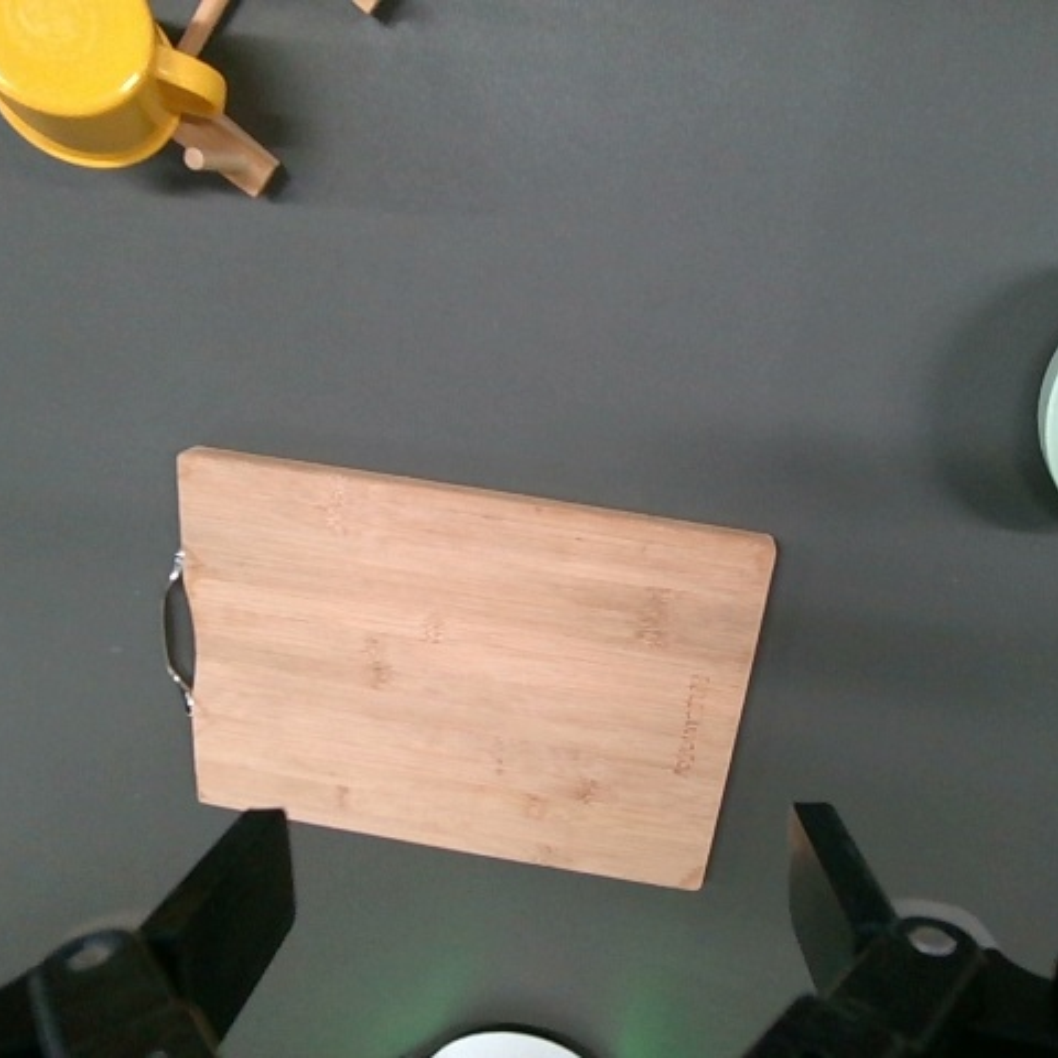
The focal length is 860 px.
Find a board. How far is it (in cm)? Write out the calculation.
Position in the image: (459, 662)
Edges: (193, 627), (741, 715)
Apparent size = sqrt((741 - 193)**2 + (715 - 627)**2) = 555 px
Physical size ~ 32.5 cm
Depth = focal length * physical size / apparent size = 860 * 32.5 / 555 = 50.4 cm
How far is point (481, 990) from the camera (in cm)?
59.9
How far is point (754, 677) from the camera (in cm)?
49.3
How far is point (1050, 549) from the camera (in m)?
0.450
